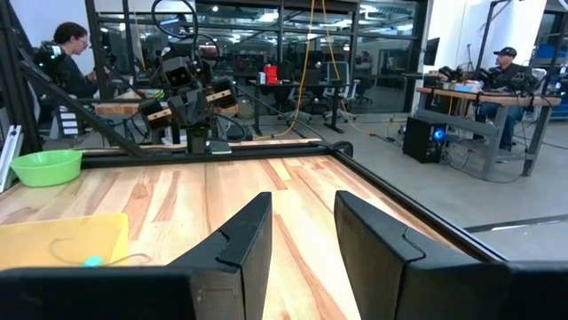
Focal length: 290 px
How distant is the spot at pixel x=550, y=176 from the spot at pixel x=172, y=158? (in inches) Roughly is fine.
155 in
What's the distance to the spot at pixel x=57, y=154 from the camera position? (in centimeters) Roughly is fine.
64 cm
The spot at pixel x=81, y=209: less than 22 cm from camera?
No
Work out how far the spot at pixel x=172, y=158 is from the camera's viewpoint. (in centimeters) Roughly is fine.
72 cm
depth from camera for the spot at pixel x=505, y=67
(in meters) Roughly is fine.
3.45 m
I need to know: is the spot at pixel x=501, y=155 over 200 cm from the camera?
Yes
